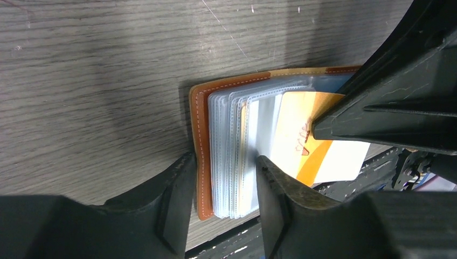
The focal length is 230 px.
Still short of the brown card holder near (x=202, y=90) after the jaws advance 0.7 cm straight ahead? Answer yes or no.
Yes
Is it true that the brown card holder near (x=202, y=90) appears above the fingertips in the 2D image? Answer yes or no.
Yes
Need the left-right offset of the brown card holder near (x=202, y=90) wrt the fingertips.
Left by 1.2 cm
